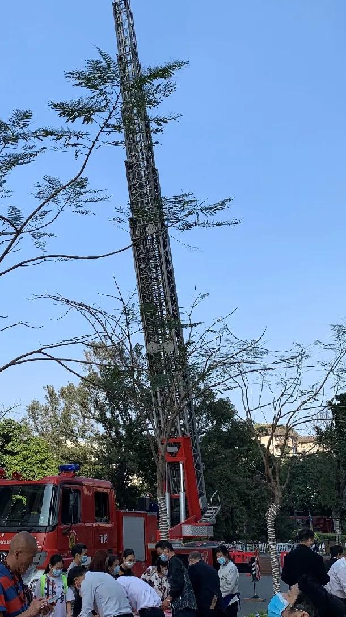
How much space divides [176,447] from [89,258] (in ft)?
35.5

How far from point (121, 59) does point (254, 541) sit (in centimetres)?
4189

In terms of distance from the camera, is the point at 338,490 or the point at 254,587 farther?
the point at 338,490

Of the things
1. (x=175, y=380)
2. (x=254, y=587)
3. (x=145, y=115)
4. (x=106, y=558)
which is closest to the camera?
(x=106, y=558)

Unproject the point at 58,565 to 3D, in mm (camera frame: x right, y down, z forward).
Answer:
(-1312, 2935, 8106)

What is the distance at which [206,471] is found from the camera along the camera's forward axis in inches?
1504

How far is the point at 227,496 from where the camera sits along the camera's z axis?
129ft

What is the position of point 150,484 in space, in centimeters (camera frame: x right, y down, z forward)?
(-115, 907, 3612)

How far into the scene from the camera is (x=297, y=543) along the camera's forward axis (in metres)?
7.43

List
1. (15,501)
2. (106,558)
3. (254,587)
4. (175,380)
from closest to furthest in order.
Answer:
(106,558) < (15,501) < (175,380) < (254,587)

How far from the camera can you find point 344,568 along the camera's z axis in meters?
8.05

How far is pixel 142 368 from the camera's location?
1488 cm

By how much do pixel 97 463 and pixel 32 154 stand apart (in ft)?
95.0

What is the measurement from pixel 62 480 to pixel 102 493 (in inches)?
82.2

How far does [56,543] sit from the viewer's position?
1158cm

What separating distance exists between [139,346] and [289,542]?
87.7 ft

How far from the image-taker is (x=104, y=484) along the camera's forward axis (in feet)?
47.5

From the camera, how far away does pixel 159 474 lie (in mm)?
17071

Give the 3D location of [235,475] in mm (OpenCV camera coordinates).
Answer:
(3569, 9550, 40006)

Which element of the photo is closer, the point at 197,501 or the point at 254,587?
the point at 197,501

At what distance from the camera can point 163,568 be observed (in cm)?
887

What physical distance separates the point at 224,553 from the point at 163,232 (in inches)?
252

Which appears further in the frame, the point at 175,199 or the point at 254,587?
the point at 254,587
